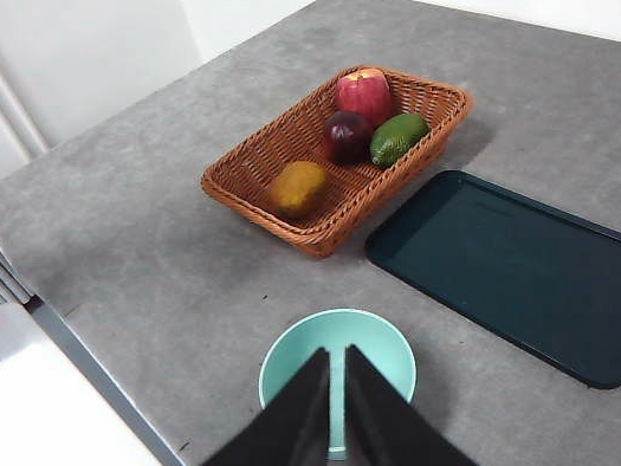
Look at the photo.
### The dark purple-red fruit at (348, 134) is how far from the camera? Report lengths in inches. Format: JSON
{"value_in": 23.8}

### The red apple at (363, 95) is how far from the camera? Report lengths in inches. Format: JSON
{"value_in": 25.1}

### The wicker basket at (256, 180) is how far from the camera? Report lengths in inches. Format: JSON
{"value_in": 25.1}

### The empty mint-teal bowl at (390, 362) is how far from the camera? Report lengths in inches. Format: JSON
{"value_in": 16.9}

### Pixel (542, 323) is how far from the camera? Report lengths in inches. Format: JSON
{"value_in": 17.8}

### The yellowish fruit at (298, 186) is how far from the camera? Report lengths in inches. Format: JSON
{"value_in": 21.9}

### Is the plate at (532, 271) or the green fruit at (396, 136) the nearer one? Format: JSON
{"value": "plate"}

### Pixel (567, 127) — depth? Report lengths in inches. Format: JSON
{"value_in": 25.0}

